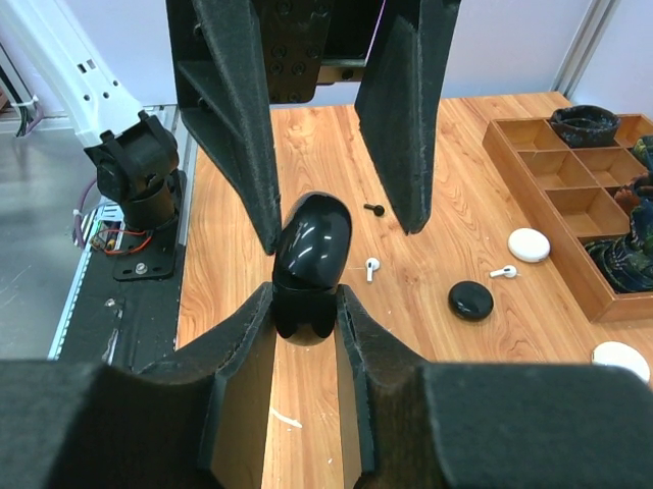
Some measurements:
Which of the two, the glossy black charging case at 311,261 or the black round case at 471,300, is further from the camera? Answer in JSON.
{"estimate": "black round case"}
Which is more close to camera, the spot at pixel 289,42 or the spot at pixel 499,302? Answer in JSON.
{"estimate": "spot at pixel 289,42"}
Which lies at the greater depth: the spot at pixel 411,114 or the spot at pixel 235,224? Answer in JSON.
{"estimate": "spot at pixel 235,224"}
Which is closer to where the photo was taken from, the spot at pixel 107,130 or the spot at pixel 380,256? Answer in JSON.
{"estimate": "spot at pixel 107,130"}
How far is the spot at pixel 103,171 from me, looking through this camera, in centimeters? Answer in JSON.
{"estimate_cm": 42.0}
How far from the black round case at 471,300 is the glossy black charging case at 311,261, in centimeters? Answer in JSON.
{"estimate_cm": 37.0}
